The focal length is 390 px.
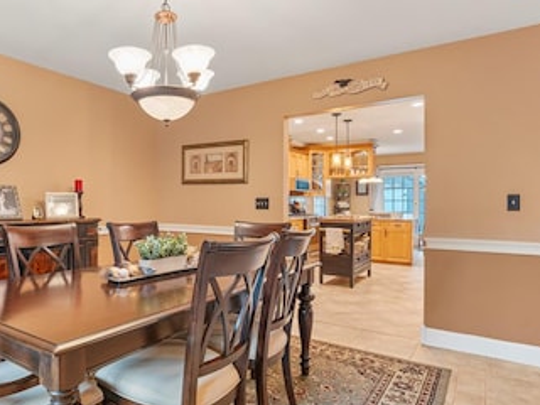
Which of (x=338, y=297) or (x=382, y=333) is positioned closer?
(x=382, y=333)

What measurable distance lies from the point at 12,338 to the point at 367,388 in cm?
210

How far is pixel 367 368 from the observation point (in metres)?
2.81

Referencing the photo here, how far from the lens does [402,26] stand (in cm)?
318

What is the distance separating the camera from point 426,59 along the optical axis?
3.61 m

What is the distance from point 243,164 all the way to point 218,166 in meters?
0.32

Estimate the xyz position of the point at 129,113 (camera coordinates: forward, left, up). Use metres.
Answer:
(4.38, 1.68, 1.02)

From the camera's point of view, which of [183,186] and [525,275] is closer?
[525,275]

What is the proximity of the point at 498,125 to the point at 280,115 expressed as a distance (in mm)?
1776

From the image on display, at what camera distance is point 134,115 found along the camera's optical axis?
445cm

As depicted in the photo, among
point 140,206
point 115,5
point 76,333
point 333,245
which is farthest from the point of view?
point 333,245

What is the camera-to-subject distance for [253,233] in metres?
2.96

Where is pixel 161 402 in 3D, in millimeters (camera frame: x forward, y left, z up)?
(1325, 402, -722)

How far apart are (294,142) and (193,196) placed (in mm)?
4289

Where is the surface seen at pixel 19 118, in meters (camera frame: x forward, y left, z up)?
(3.18, 2.26, 0.75)

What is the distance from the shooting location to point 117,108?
4228 millimetres

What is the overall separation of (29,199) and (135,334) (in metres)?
2.72

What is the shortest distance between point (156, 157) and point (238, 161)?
1165 mm

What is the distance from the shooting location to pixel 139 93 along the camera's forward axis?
1954 millimetres

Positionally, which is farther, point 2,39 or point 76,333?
point 2,39

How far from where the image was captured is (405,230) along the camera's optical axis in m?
8.08

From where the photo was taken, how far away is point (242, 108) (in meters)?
4.38

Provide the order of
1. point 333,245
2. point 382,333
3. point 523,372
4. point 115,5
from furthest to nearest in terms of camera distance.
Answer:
point 333,245 → point 382,333 → point 523,372 → point 115,5
